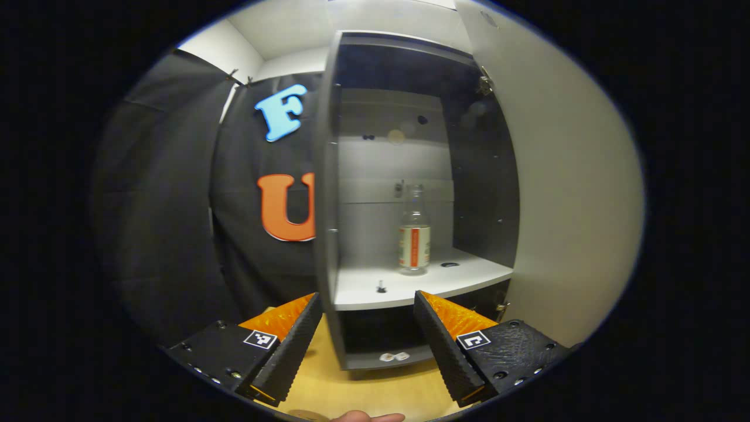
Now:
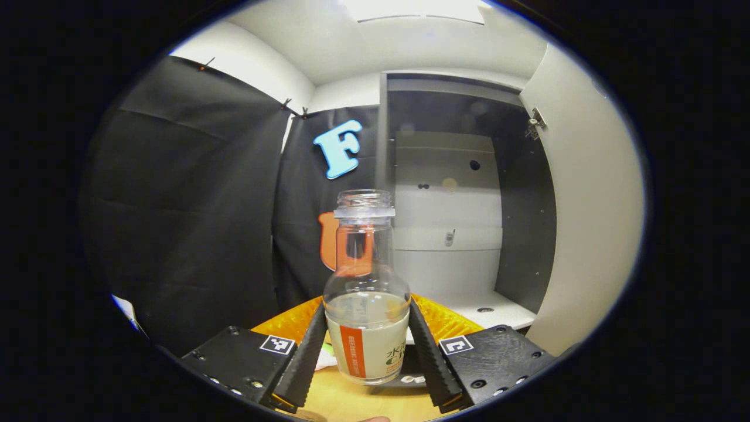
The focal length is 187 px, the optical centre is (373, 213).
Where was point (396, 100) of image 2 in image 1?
[345, 56]
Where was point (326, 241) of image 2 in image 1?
[267, 206]
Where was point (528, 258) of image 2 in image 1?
[485, 204]
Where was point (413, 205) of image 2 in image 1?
[358, 156]
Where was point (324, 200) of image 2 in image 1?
[264, 163]
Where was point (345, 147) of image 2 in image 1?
[287, 110]
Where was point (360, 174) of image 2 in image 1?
[301, 135]
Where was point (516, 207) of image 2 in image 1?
[466, 158]
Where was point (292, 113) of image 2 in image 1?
[236, 83]
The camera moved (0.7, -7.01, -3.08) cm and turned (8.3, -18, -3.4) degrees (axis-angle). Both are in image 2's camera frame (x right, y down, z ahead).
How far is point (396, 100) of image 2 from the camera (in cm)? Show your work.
In image 1: (345, 56)
Lens distortion: too large to triangulate
Depth by eye: about 33.4 cm
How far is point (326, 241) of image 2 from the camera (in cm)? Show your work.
In image 1: (267, 206)
Lens distortion: too large to triangulate
Depth by eye: about 72.5 cm
